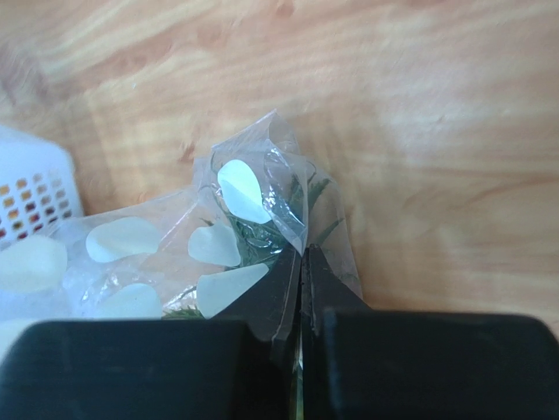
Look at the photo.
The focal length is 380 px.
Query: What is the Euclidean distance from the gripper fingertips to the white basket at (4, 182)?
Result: About 0.266 m from the white basket.
